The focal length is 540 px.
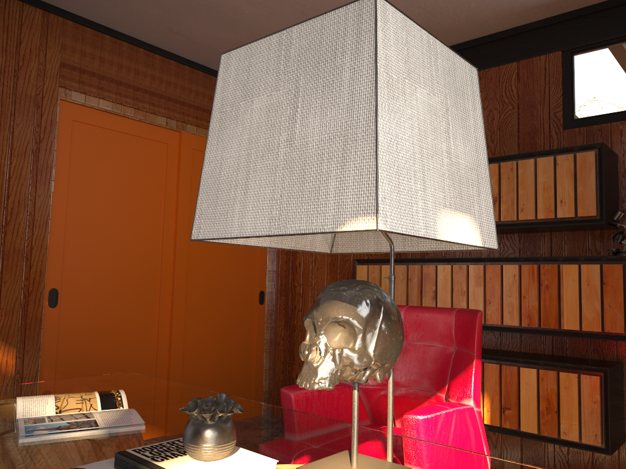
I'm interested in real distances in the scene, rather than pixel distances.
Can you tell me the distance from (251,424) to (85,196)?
2223mm

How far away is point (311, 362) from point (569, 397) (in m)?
2.29

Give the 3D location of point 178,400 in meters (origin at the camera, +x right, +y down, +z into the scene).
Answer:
(-0.45, 0.56, 1.82)

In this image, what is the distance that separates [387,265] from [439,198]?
2.64 metres

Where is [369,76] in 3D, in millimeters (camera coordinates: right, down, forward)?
(62, -175, 599)

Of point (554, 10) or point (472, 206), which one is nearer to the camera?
point (472, 206)

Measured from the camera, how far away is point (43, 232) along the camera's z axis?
3.01 metres

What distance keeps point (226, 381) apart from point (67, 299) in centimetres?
135

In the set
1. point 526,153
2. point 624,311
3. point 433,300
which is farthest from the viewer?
point 433,300

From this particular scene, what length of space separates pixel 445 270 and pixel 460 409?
1344mm

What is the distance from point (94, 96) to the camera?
10.7 ft

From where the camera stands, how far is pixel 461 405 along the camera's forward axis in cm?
180

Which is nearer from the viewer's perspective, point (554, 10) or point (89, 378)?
point (89, 378)

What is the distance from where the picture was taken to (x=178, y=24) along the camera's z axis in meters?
3.27

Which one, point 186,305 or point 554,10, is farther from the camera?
point 186,305

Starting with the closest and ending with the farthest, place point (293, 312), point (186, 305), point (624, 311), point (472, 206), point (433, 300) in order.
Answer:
point (472, 206)
point (624, 311)
point (433, 300)
point (186, 305)
point (293, 312)

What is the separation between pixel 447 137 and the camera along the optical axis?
0.71m

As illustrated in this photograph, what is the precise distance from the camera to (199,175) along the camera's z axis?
3.87m

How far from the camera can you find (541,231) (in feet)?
9.73

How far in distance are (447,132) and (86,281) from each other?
9.79ft

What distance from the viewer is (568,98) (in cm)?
299

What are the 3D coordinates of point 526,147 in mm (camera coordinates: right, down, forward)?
(1227, -500, 3113)

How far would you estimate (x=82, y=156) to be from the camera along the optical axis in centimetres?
325
